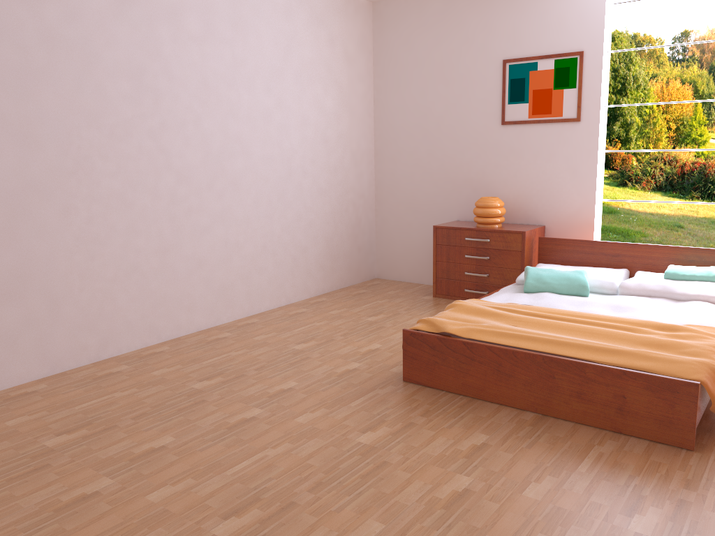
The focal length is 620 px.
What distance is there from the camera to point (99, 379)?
3.52 m

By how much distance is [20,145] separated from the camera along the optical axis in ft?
11.0

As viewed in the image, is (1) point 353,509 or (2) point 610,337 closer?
(1) point 353,509

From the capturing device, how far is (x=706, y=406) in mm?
2760

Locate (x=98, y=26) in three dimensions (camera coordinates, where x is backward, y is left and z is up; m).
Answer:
(-3.63, 1.52, 1.41)

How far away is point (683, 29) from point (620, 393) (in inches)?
191

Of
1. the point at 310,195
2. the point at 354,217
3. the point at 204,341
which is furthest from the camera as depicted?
the point at 354,217

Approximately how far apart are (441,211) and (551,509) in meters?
3.70

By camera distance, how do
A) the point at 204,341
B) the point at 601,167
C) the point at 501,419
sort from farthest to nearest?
the point at 601,167 → the point at 204,341 → the point at 501,419

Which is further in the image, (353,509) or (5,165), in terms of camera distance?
(5,165)

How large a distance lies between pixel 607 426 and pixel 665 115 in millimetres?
4589

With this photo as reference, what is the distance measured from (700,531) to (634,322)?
1359 millimetres

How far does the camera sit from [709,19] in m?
5.90

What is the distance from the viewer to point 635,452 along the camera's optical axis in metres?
2.56

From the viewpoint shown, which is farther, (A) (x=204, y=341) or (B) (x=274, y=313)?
(B) (x=274, y=313)

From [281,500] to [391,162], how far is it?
408 centimetres

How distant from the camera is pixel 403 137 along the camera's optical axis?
18.8ft

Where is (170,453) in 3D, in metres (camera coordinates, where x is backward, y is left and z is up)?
(-2.63, 0.79, -0.79)

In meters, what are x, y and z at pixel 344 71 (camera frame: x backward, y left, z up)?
(-5.48, 0.11, 1.74)

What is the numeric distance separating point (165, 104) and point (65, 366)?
1.76 m

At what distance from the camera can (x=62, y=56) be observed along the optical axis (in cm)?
348

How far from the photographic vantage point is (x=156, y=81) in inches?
157

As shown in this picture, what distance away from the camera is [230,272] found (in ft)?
15.2
